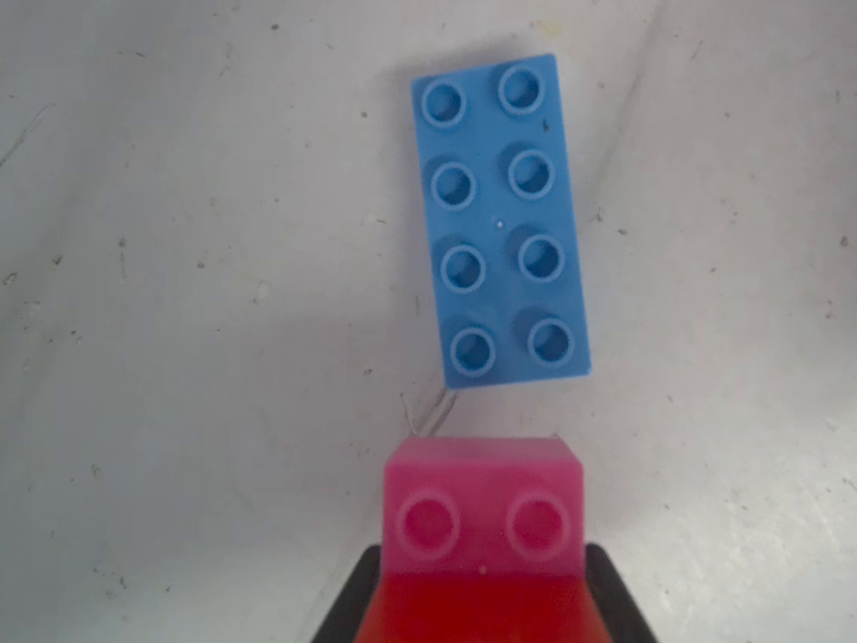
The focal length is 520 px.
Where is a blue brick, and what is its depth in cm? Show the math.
Location: (486, 114)
Opposite edges: (427, 231), (574, 214)
Apparent span = √((574 - 427)² + (231 - 214)²) = 148 px
Real span ≈ 3.1 cm
Distance = focal length · real span / apparent span = 520 · 3.1 / 148 = 10.9 cm
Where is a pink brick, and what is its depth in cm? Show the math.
Location: (481, 502)
Opposite edges: (383, 505), (582, 507)
Apparent span = √((582 - 383)² + (507 - 505)²) = 199 px
Real span ≈ 3.0 cm
Distance = focal length · real span / apparent span = 520 · 3.0 / 199 = 7.8 cm
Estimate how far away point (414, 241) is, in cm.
13.1
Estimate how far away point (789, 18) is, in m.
0.119
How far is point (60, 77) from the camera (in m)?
0.142
